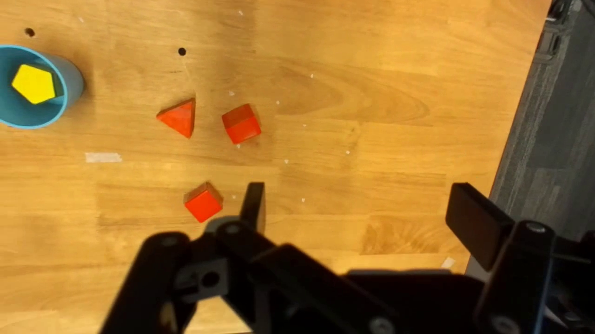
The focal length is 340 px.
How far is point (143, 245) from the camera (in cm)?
10.5
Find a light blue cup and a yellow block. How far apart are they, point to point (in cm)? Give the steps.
Light blue cup: pixel (72, 82), depth ~ 37.0 cm
Yellow block: pixel (35, 84), depth ~ 36.3 cm
Gap across the image ~ 3.5 cm
Depth gap = 37.0 - 36.3 = 0.7 cm
Total distance = sqrt(gap across the image**2 + depth gap**2) = sqrt(3.5**2 + 0.7**2) = 3.6 cm
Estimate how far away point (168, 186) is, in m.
0.474
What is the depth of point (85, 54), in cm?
40.9
